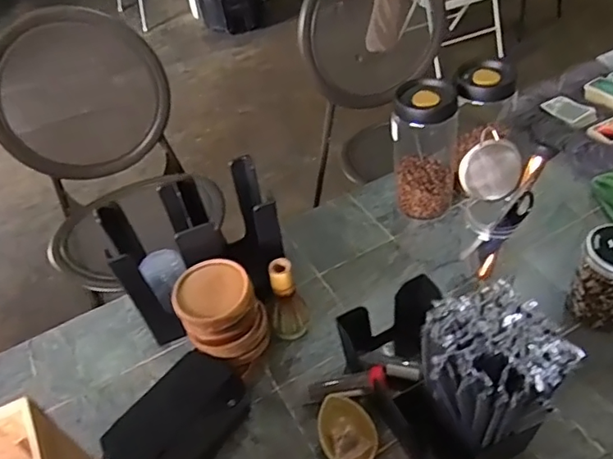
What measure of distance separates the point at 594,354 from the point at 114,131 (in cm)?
241.9

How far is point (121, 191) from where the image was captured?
152.2 cm

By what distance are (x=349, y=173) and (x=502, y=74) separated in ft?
2.04

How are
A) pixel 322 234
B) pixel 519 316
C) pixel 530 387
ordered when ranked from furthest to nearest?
pixel 322 234 > pixel 519 316 > pixel 530 387

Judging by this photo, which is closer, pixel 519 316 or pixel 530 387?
pixel 530 387

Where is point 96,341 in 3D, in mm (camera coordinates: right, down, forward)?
(-324, 173, 842)

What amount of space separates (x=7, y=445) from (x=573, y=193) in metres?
0.94

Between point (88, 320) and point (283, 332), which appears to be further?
point (88, 320)

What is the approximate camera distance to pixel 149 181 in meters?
1.55

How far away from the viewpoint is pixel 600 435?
658 millimetres

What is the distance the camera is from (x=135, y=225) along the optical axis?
60.37 inches

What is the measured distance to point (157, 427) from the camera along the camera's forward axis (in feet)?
2.26

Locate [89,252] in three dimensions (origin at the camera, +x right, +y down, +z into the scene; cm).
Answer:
(-51.8, 5.4, 130.7)

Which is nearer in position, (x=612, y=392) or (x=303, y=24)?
(x=612, y=392)

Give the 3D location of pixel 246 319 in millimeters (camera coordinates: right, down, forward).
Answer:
(-78, 117, 701)

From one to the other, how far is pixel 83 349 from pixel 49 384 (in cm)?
7.0

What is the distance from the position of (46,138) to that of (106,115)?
0.942 ft

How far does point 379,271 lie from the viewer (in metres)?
0.90

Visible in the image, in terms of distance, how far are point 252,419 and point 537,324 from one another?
401 millimetres

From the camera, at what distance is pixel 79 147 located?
258.3 centimetres

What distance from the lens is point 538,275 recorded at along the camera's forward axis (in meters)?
0.89

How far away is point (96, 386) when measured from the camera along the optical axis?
2.641 feet

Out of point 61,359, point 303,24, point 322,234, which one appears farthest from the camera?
point 303,24
